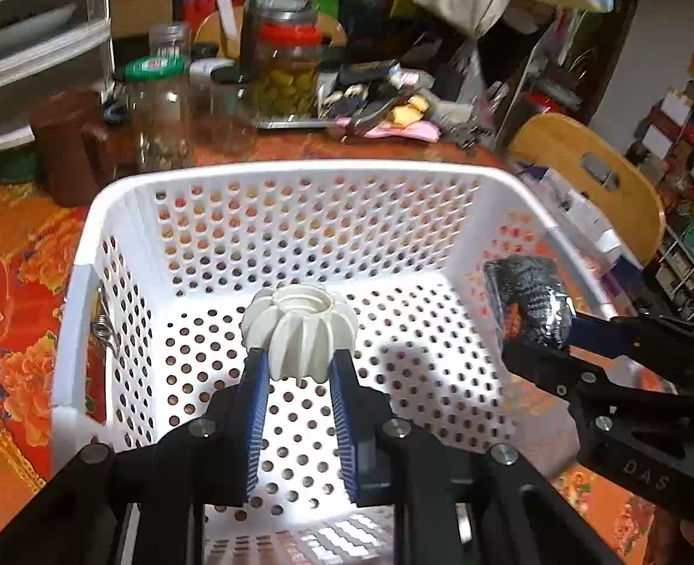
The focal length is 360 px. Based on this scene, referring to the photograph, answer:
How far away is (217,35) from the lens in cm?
67.3

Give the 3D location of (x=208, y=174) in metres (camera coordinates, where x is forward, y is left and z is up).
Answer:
(0.195, 0.082, 0.065)

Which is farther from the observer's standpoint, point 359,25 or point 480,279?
point 359,25

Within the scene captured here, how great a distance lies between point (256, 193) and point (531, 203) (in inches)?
8.24

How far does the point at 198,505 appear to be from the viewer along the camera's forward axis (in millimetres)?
54

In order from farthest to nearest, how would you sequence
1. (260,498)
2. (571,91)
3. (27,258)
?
(571,91), (27,258), (260,498)

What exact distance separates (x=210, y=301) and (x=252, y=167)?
0.390 ft

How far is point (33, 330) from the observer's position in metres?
0.217

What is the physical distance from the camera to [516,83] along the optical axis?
1.778m

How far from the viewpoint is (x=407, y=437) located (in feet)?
0.249

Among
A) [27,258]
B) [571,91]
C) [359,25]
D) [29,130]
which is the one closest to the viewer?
[27,258]

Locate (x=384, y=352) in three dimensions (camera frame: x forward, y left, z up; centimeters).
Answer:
(28.1, -3.0, -5.6)

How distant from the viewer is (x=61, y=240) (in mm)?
278

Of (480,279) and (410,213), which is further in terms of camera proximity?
(480,279)

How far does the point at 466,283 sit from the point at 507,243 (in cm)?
6.4

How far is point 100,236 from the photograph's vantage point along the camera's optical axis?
0.151 meters

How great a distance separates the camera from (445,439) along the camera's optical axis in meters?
0.240

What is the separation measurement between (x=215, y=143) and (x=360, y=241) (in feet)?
0.861

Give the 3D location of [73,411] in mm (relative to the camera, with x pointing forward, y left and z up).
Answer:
(97, 99, -50)

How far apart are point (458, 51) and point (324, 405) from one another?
871 millimetres

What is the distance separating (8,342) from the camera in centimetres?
20.1

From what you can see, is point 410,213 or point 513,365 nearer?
point 513,365

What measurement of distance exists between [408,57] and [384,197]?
802 mm
